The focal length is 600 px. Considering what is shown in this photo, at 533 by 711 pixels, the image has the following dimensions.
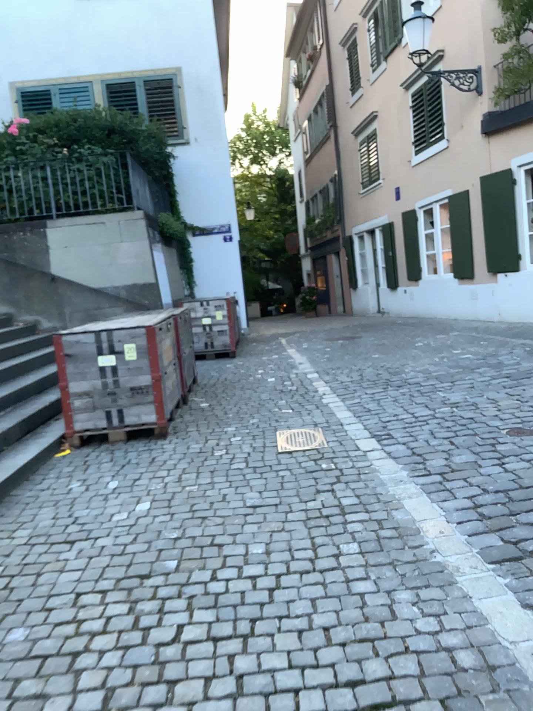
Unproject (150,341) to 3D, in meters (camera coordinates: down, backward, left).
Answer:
(-0.05, -4.85, 0.94)

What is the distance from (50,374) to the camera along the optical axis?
4922 millimetres

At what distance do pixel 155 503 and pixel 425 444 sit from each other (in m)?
1.82

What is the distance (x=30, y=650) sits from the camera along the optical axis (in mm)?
2188

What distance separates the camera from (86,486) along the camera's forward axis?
3873mm

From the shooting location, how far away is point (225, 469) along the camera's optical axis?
13.0ft

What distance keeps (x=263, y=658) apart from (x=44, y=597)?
1.07 metres

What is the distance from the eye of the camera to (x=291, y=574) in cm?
255

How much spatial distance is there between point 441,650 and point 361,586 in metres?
0.48

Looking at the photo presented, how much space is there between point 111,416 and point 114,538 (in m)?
1.89

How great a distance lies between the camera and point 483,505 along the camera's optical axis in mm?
2957

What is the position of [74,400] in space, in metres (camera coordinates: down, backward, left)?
(0.42, -4.83, 1.54)

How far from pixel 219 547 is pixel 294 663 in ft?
3.08

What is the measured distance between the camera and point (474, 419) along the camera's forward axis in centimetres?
438

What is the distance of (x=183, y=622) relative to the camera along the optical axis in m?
2.26

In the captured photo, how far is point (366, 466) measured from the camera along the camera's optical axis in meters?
3.77

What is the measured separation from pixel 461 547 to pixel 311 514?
2.66 ft

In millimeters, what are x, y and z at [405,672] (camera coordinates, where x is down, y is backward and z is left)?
(1023, -1882, -442)
